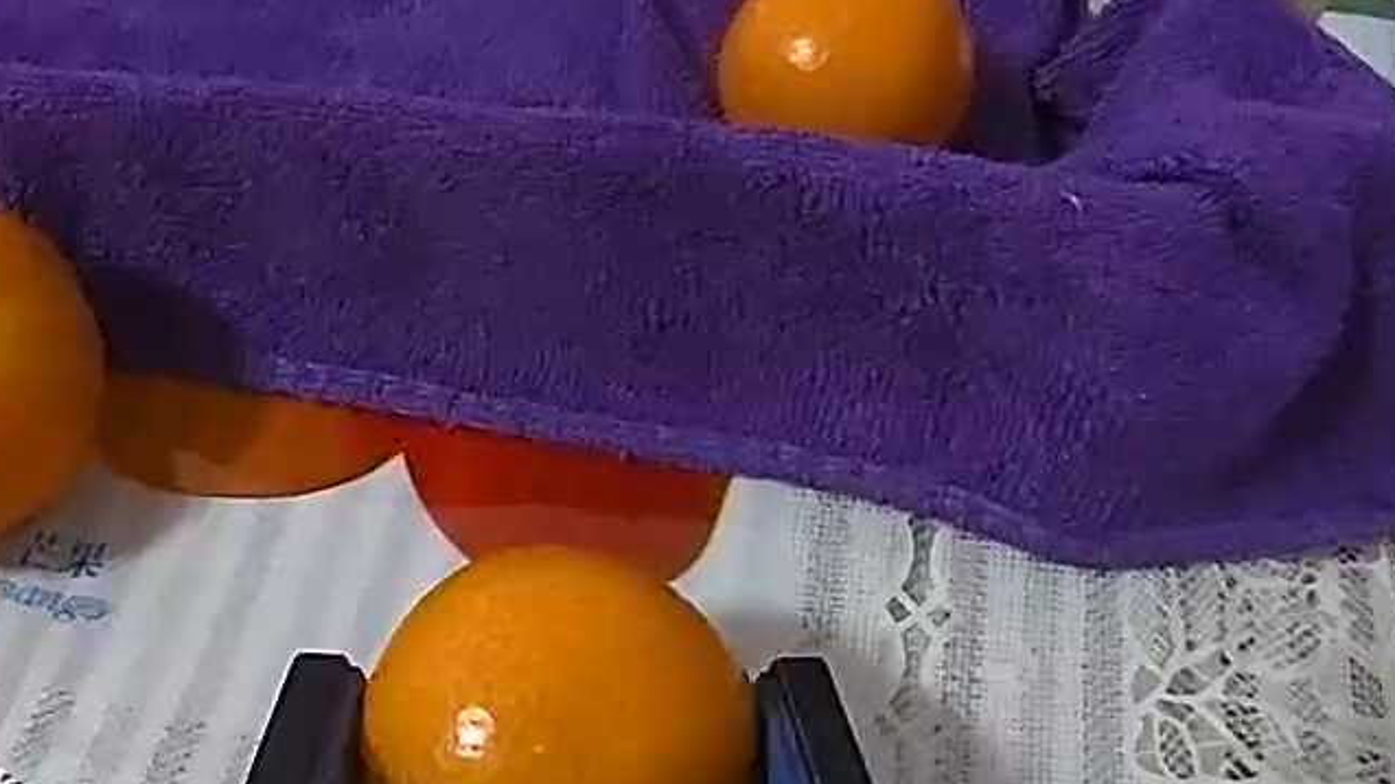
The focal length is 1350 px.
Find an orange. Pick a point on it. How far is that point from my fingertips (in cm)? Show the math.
Where the fingertips would meet: at (569, 726), depth ≈ 12.9 cm
Orange: at (557, 736), depth ≈ 10.3 cm
Ahead = object depth - fingertip depth = 10.3 - 12.9 = -2.6 cm
Right of the fingertips ≈ -0.1 cm
Down from the fingertips ≈ -0.7 cm
Distance = √(ahead² + right² + down²) = √((-2.6)² + (-0.1)² + (-0.7)²) = 2.7 cm
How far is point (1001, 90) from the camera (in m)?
0.177
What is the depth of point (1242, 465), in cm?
13.3
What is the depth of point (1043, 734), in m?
0.128
